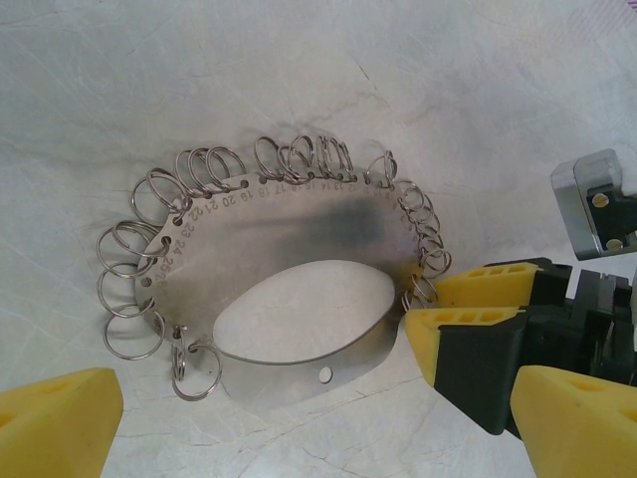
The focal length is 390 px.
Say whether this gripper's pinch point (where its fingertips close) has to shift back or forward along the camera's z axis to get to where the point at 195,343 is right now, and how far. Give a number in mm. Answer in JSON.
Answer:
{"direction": "forward", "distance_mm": 82}

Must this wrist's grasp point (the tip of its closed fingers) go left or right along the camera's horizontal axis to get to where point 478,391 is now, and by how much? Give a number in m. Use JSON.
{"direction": "right", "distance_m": 0.077}

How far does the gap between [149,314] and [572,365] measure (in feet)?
0.582

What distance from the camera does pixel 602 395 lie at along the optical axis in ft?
0.241

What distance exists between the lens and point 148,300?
0.166m

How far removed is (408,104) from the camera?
0.852ft

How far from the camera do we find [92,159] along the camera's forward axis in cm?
15.8

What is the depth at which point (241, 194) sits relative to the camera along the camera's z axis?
0.192 metres

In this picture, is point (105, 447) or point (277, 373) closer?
point (105, 447)

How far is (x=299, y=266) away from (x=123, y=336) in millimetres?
88

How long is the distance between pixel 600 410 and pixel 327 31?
0.225 m

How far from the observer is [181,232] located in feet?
0.574

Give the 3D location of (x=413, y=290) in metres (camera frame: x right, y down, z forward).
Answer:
(0.064, 0.032, 0.249)

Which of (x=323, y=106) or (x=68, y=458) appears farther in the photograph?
(x=323, y=106)

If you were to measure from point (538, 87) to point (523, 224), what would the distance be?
0.441ft

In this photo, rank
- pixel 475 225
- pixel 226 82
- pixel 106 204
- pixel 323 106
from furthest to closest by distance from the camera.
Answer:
pixel 475 225 → pixel 323 106 → pixel 226 82 → pixel 106 204

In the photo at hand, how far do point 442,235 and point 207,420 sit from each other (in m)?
0.185

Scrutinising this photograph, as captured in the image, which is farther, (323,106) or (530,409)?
(323,106)

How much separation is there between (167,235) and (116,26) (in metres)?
0.093

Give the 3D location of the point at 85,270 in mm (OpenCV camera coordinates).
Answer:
(-90, 12, 154)

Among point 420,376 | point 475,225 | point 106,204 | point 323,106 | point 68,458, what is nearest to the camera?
point 68,458

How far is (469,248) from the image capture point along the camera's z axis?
28.2 cm

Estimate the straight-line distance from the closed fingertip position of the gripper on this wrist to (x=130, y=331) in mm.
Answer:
102

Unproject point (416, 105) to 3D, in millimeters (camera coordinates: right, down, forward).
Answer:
(70, -92, 264)

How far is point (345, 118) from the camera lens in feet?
0.756

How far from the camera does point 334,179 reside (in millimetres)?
222

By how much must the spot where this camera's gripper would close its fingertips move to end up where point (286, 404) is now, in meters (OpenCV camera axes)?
(-0.014, 0.048, 0.103)
